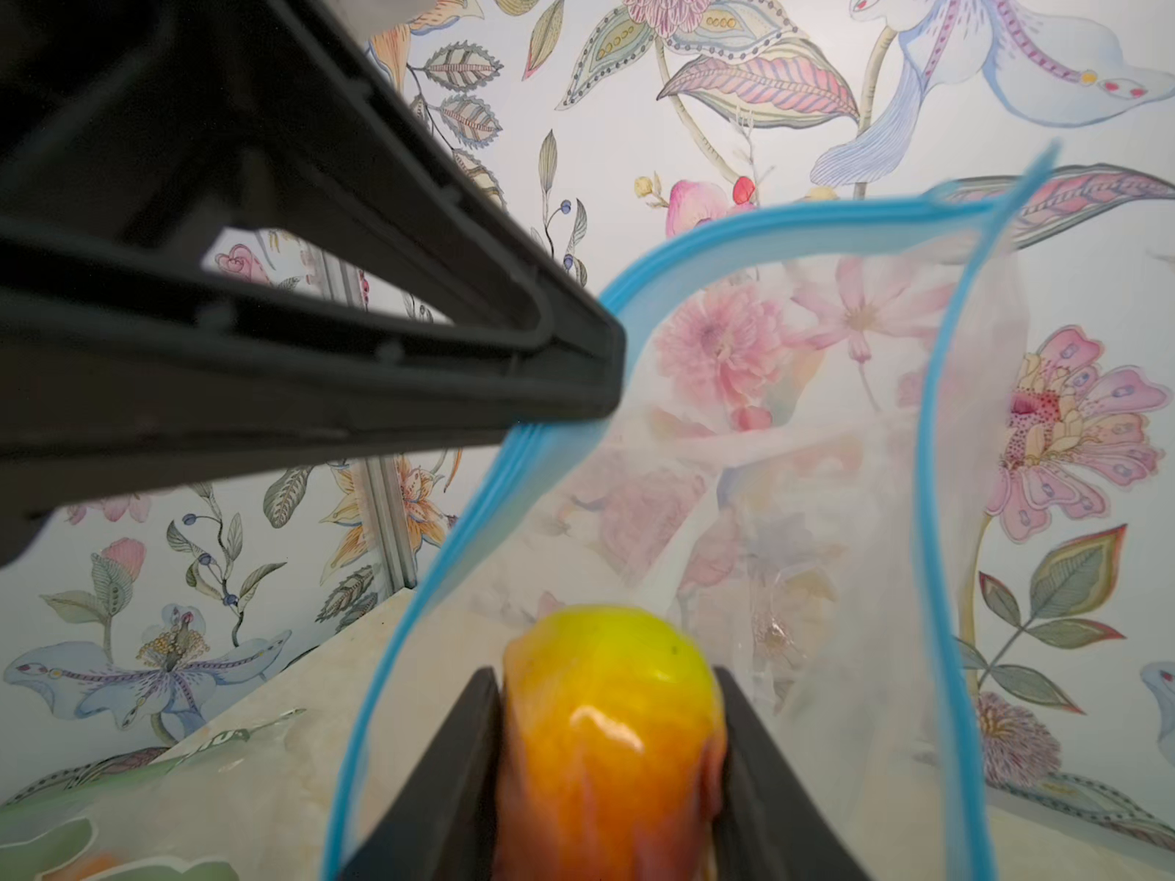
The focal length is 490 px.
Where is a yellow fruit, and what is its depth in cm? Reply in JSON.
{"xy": [616, 723], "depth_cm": 6.5}
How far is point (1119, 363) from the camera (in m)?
0.318
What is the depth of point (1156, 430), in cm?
31.8
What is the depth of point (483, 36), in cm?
45.9
